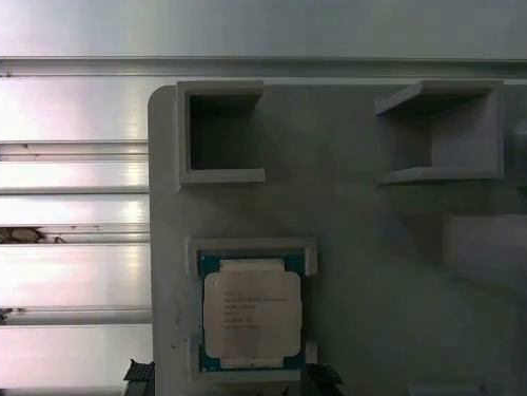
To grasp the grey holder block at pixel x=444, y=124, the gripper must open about 1.8 in.
